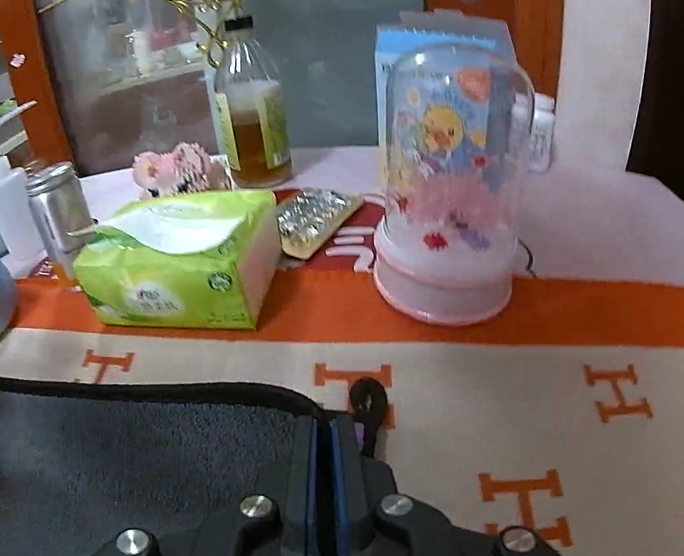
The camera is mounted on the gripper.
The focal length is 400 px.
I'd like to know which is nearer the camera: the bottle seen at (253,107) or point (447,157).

Point (447,157).

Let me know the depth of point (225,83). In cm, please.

38.2 centimetres.

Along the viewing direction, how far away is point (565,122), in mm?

502 millimetres.

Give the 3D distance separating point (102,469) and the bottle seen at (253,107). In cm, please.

36.5 centimetres.

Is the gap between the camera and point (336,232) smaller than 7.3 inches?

No.

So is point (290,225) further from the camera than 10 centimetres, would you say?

Yes.

